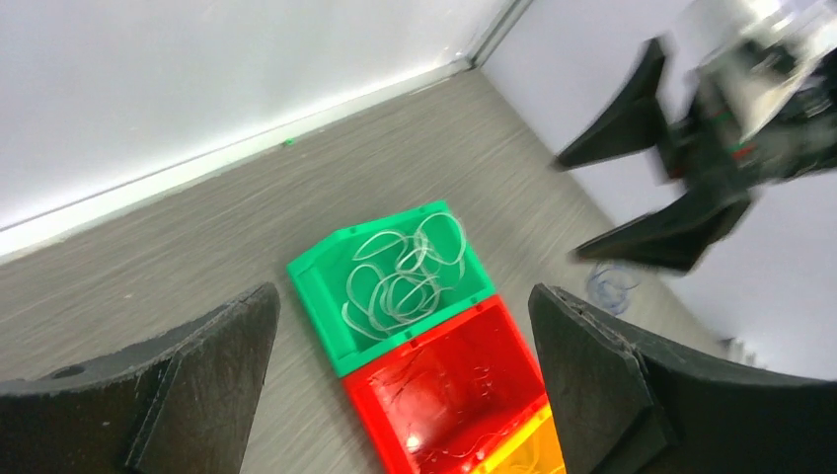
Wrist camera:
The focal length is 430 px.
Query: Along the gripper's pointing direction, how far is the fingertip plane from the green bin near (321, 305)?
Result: About 0.13 metres along the axis.
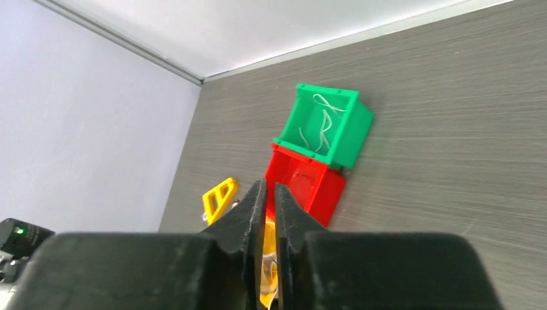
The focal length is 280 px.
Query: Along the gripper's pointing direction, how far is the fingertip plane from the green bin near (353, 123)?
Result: About 0.24 metres along the axis.
